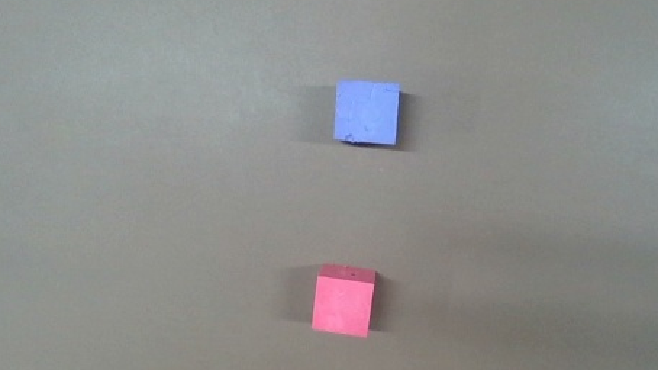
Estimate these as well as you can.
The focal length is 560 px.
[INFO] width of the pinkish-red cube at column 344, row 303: 2.3 inches
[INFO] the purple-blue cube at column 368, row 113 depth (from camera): 21.8 inches
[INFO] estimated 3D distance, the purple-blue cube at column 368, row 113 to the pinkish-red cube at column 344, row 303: 7.7 inches
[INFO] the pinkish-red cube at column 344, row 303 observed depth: 23.2 inches
